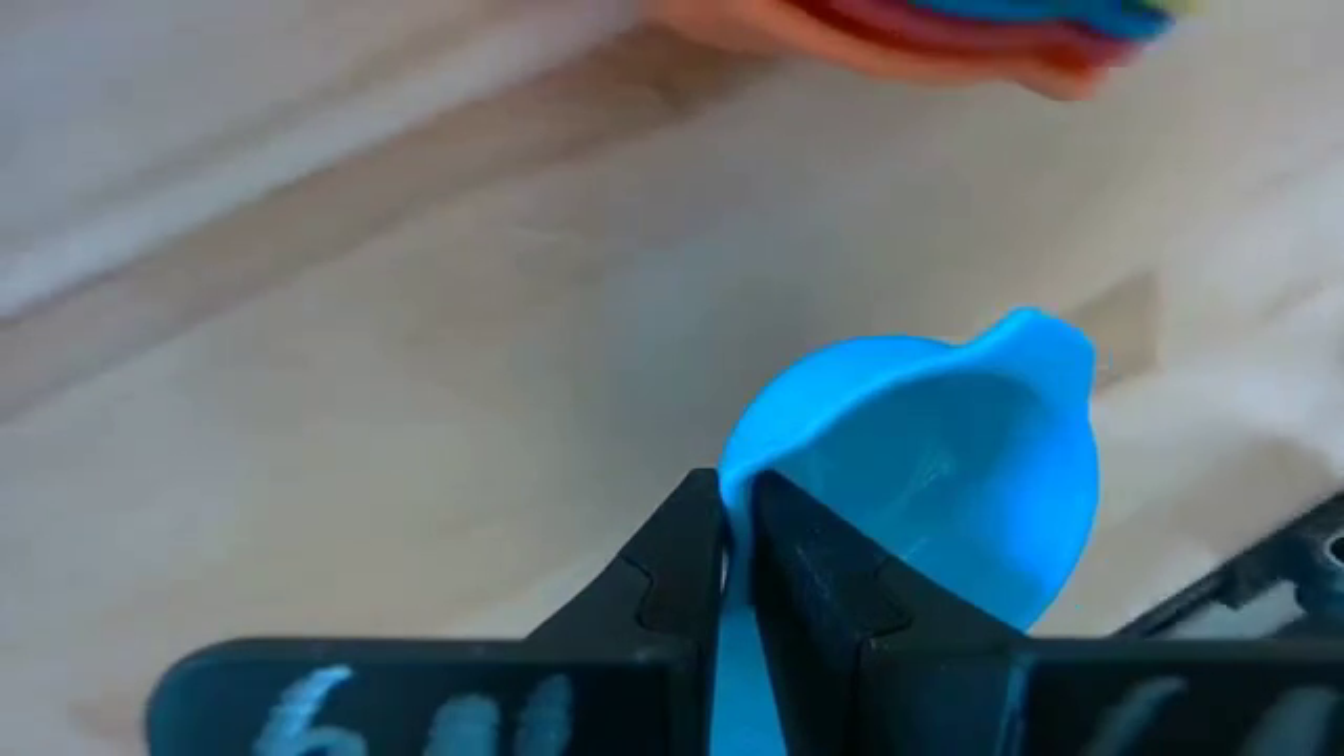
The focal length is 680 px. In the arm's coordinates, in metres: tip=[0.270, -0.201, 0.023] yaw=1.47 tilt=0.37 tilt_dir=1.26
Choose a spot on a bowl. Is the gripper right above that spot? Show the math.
Bowl: pixel (948, 473)
Going straight down, the gripper lands at: (669, 414)
Error right in the image ~ 0.045 m
Error up in the image ~ -0.007 m
Image right, in the arm's axes = (cos(yaw), sin(yaw)) = (cos(1.47), sin(1.47)) = (0.101, 0.995)
Image up, in the arm's axes = (-sin(yaw), cos(yaw)) = (-0.995, 0.101)
Move = error right * image right + error up * image up = 0.045 * (0.101, 0.995) + (-0.007) * (-0.995, 0.101) = (0.012, 0.044) m
Goal = tip + move = (0.270, -0.201) + (0.012, 0.044) = (0.282, -0.157) m
Length of the move = sqrt(0.012**2 + 0.044**2) = 0.046 m
Lined up (within 0.02 m)? 0.046 >= 0.02, so no
